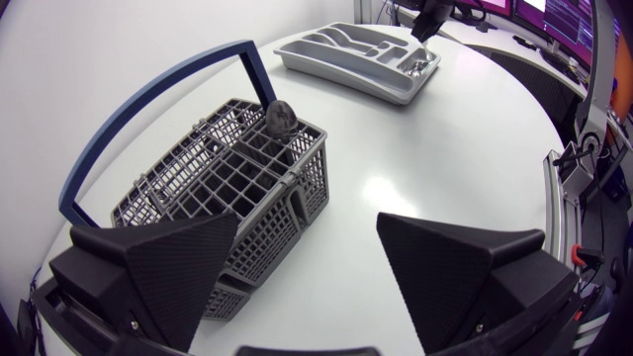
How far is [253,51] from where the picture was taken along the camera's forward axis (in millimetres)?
176

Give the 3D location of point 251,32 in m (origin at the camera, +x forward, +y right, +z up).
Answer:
(0.669, -0.192, 0.448)

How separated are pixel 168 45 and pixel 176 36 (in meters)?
0.036

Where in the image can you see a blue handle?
(139, 102)

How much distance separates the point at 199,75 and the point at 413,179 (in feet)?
2.065

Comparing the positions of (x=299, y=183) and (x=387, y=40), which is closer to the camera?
(x=299, y=183)

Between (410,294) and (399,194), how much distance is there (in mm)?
226

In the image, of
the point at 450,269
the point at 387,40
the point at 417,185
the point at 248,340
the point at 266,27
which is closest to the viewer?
the point at 450,269

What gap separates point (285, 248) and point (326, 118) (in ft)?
0.815

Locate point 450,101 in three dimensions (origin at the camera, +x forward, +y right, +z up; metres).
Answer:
(0.400, 0.309, 0.129)

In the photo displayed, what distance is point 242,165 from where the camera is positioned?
19.2 cm

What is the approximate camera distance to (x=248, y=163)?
196 millimetres

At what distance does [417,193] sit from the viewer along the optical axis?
0.283 metres

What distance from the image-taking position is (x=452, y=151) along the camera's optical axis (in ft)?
1.041

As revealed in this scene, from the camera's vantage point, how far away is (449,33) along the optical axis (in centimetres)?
70.6

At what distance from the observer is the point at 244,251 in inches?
6.96

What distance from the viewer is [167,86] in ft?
0.428

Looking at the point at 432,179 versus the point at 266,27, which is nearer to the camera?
the point at 432,179
